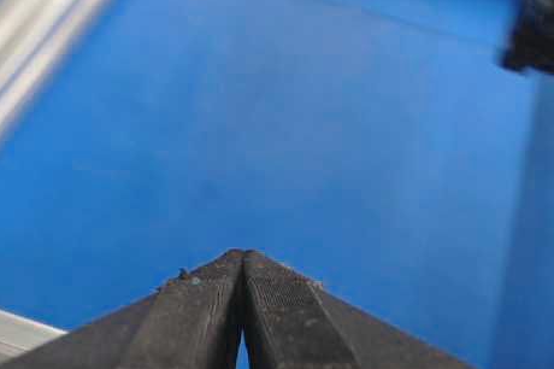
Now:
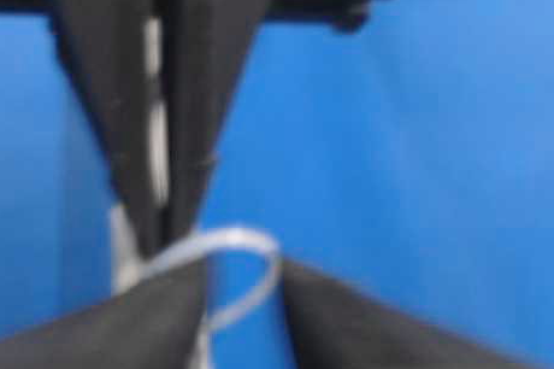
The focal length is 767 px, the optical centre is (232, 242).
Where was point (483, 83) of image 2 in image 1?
out of view
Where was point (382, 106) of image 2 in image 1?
out of view
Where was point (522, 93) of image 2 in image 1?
out of view
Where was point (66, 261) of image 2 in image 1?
[505, 322]
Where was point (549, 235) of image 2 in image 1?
out of view
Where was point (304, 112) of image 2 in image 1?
out of view
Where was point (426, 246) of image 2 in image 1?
out of view
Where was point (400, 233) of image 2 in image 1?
out of view
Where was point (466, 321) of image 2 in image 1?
out of view
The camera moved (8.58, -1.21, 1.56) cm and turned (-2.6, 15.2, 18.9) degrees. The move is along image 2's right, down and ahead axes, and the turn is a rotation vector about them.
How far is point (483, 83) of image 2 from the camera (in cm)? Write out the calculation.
Same point in image 1: out of view, so can't triangulate
Estimated depth ≈ 35.8 cm
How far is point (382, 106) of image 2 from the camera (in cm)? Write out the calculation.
Same point in image 1: out of view, so can't triangulate
Estimated depth ≈ 34.3 cm
